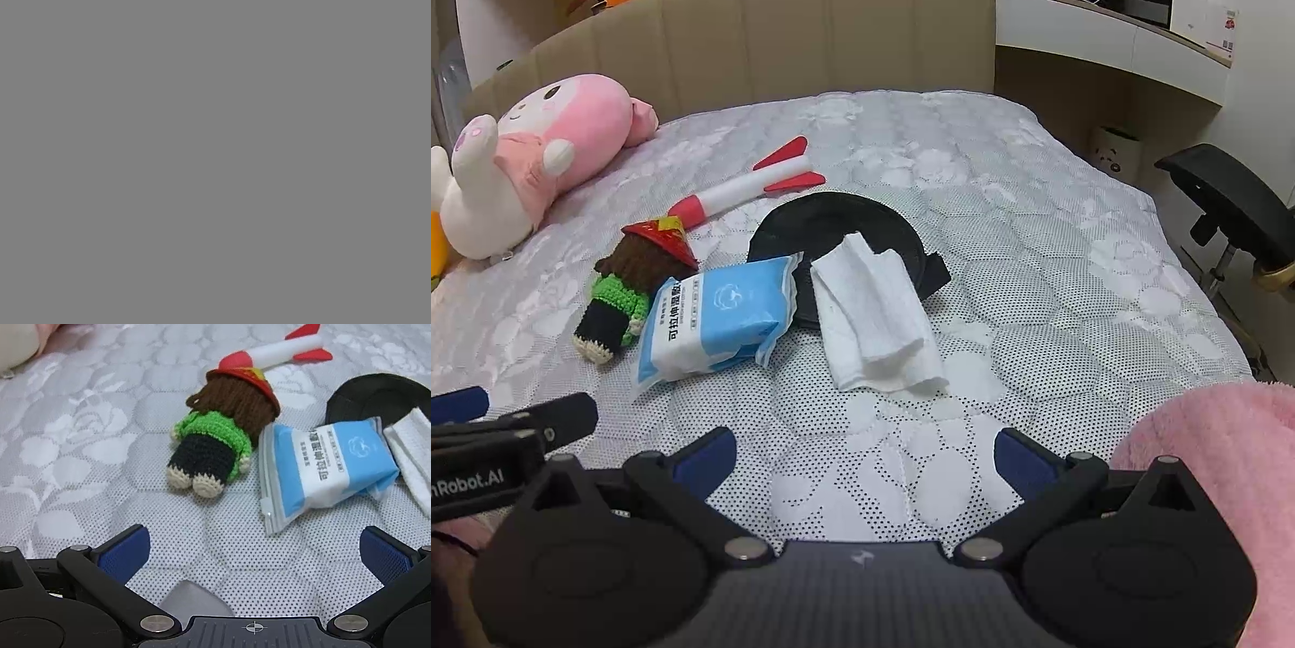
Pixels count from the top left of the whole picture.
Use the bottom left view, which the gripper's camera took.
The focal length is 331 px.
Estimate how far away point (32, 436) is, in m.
0.281
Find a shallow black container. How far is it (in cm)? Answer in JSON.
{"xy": [381, 392], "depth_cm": 29.8}
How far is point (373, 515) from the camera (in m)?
0.247
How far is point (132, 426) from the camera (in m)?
0.306
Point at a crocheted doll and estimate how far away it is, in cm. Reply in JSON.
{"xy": [223, 430], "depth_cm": 25.2}
